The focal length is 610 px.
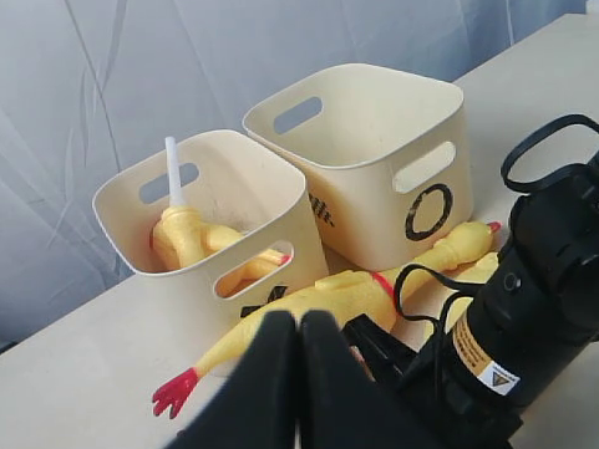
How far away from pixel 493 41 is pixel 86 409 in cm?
92.0

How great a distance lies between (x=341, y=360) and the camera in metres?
0.096

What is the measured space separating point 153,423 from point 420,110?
1.418ft

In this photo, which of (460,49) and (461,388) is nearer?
(461,388)

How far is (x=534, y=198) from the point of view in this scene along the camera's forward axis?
1.042 ft

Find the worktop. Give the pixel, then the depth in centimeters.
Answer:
[35,418], 63.1 centimeters

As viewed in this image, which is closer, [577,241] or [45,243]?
[577,241]

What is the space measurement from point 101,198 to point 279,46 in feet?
1.314

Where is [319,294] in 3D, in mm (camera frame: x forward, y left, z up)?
(539, -17, -61)

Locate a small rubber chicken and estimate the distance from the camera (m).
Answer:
[193,240], 0.628 m

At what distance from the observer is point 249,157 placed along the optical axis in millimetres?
691

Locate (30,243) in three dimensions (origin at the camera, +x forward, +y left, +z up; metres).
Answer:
(0.871, 0.380, -0.026)

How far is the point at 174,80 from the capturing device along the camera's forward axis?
0.861 m

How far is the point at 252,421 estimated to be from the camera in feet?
0.260

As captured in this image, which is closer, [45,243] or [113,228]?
[113,228]

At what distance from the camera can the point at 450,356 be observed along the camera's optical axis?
36.8 centimetres

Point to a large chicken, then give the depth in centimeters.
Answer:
[314,299], 53.3 centimeters

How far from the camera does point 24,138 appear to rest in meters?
0.794

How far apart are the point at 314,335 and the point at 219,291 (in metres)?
0.471

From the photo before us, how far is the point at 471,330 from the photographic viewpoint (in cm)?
35.7
